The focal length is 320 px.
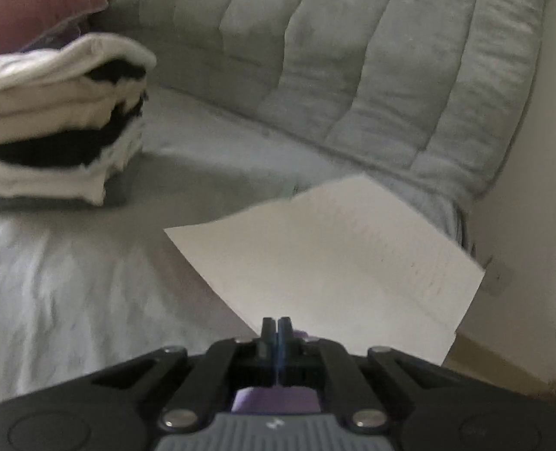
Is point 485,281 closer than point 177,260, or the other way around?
point 177,260

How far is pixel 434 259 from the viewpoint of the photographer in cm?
35.2

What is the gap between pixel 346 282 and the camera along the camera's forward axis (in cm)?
28.4

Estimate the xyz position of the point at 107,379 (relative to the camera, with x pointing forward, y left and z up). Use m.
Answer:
(0.073, 0.047, -0.042)

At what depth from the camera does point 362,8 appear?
1.404ft

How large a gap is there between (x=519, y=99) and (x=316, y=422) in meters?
0.532

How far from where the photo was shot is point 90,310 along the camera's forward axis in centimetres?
20.6

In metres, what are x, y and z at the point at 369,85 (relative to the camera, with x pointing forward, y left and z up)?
(0.461, -0.142, 0.222)

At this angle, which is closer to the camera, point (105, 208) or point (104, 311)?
point (104, 311)

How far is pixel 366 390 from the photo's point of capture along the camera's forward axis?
0.229ft

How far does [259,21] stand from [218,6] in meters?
0.109

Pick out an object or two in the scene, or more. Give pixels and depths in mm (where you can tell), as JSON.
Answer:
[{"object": "pink pillow", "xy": [10, 0]}, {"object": "bed", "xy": [62, 289], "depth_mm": 212}]

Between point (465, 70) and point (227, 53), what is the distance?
1.403ft

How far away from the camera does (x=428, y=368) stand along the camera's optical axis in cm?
7.9

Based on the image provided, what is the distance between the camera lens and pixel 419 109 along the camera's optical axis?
1.435 feet

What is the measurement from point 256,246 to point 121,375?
0.221 m

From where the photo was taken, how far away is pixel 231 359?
90 mm

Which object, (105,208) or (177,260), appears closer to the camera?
(177,260)
